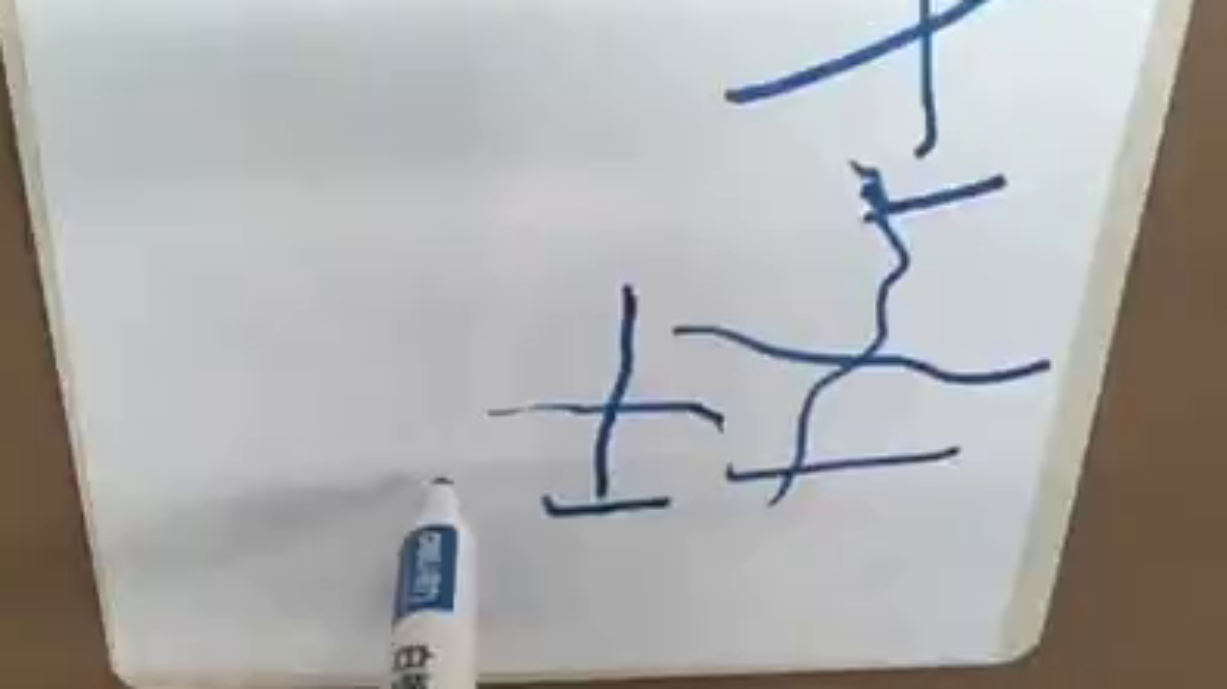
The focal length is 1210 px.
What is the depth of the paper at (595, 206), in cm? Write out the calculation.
True size: about 21.9 cm
Edge pixels: (32, 206), (1138, 206)
Apparent size = 1138 - 32 = 1106 px
Distance = focal length * true size / apparent size = 1210 * 21.9 / 1106 = 24.0 cm
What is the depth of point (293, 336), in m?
0.24
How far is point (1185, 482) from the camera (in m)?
0.27
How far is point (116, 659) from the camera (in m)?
0.28
